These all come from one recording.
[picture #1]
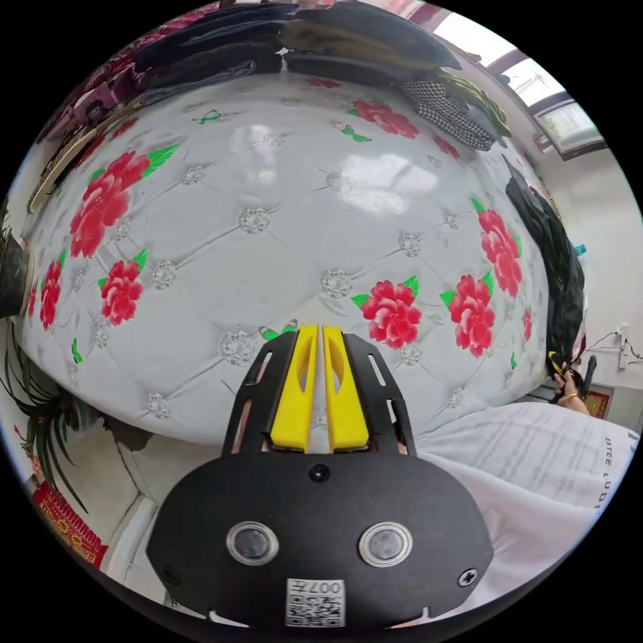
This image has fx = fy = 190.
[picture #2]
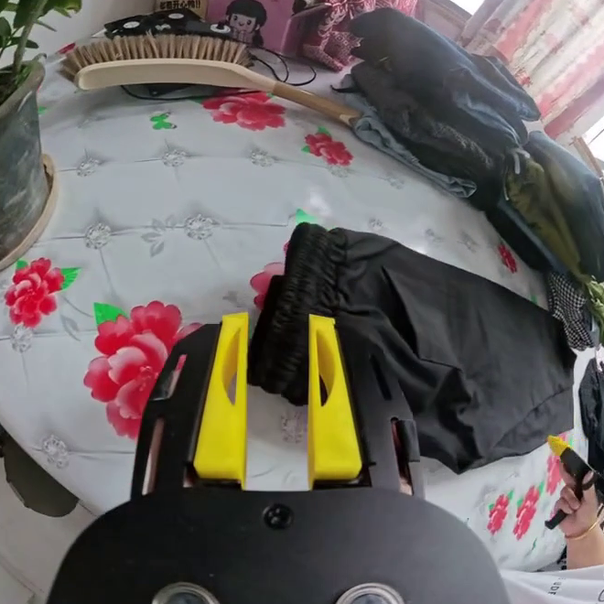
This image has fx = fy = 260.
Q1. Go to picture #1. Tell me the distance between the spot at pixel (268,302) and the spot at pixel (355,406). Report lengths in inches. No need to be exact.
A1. They're about 5 inches apart.

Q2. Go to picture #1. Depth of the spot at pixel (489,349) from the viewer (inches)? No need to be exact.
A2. Roughly 9 inches.

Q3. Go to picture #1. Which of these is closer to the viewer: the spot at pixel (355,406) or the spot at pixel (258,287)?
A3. That's the spot at pixel (355,406).

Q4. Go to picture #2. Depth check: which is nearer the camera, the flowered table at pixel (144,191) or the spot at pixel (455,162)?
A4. The flowered table at pixel (144,191) is in front.

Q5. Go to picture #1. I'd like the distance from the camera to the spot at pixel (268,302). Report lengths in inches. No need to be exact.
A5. 7 inches or so.

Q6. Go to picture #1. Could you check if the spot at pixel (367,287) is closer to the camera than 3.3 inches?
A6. nope

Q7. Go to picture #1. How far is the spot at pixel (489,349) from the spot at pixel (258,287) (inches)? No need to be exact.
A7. 14 inches or so.

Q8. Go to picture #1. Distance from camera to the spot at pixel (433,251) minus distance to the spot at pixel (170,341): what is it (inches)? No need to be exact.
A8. The spot at pixel (433,251) is farther by 3 inches.

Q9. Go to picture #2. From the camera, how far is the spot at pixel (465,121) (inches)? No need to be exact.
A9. It's about 13 inches away.

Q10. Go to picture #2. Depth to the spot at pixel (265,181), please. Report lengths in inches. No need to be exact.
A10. 12 inches from the camera.

